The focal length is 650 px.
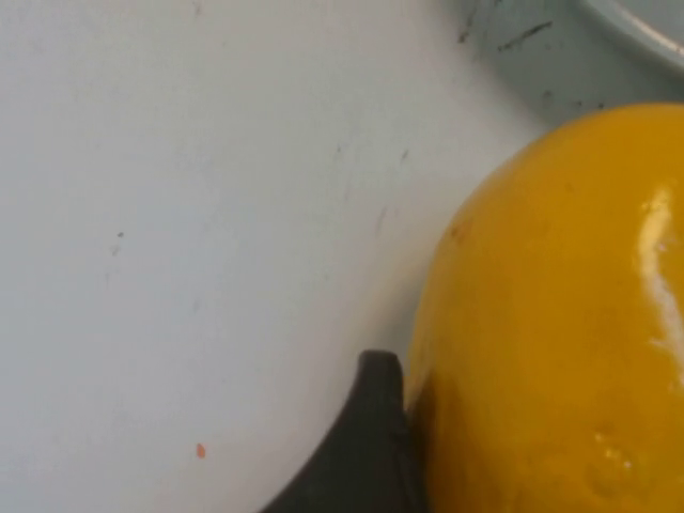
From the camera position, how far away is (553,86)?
0.182 metres

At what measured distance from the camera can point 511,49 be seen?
0.181m

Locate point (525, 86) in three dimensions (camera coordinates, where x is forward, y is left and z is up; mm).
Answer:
(179, -51, 51)

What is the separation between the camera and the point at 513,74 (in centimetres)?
18.1

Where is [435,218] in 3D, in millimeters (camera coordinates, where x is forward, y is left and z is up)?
(177, -27, 14)

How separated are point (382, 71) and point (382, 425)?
124 millimetres

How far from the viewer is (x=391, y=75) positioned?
7.23 inches

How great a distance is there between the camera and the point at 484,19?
0.186 meters

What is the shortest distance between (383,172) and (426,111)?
0.021 meters

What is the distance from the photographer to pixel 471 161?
17.6 centimetres

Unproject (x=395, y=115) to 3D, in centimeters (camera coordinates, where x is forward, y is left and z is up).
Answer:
(18.3, -1.6, 4.4)

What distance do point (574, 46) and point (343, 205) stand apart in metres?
0.078

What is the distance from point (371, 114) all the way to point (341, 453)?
0.405 ft

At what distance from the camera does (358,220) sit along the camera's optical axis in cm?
18.0

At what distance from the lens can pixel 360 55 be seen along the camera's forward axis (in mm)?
187

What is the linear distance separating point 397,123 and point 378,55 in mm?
21

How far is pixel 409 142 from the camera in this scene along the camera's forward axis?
0.181 m

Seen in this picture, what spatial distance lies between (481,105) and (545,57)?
25 mm
